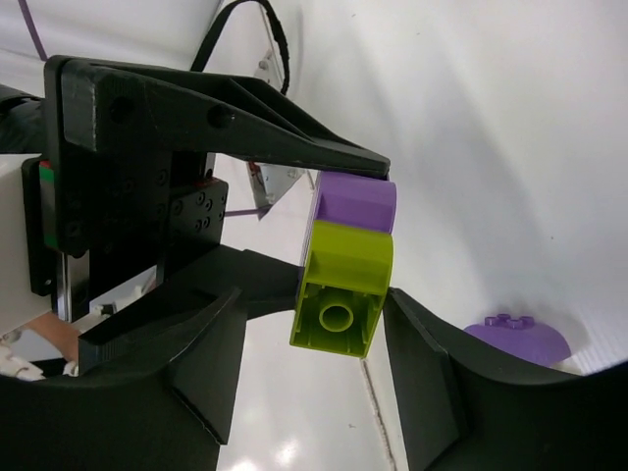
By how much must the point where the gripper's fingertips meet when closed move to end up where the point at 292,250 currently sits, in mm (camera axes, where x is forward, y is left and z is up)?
(346, 33, 8)

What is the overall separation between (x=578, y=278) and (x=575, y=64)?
135 mm

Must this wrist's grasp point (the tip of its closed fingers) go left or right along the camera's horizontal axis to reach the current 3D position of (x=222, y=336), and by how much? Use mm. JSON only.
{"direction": "left", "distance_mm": 25}

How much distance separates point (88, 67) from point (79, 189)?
39 mm

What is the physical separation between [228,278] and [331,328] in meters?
0.064

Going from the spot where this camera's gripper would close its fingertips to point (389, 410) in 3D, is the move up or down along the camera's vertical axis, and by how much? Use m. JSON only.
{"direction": "down", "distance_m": 0.142}

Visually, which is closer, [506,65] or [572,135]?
[572,135]

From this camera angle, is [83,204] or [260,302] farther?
[260,302]

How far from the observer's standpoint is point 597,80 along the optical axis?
0.232 metres

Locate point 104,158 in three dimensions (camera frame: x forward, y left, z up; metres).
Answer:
(0.126, 0.071, 0.027)

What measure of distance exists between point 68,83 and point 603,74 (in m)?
0.275

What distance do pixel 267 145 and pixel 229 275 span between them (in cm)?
7.5

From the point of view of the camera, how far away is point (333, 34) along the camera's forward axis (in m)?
0.435

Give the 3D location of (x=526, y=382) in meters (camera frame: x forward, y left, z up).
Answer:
(0.058, -0.031, -0.022)

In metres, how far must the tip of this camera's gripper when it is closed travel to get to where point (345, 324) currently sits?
0.017

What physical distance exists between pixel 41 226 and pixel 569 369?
0.953 ft

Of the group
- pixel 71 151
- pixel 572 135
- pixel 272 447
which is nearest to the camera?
pixel 71 151

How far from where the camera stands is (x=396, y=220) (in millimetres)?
360

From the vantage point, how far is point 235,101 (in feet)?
0.548

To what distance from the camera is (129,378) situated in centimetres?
6.5

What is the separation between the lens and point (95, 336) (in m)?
0.138

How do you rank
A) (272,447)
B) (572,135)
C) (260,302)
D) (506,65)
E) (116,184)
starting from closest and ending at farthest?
(116,184)
(260,302)
(572,135)
(506,65)
(272,447)

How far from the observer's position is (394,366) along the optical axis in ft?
0.422

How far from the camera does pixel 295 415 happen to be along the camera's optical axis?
1.601ft

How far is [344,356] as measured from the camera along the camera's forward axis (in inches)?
16.35

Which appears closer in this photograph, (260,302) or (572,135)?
(260,302)

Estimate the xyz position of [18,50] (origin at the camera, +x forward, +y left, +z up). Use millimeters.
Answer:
(720, 570, 357)
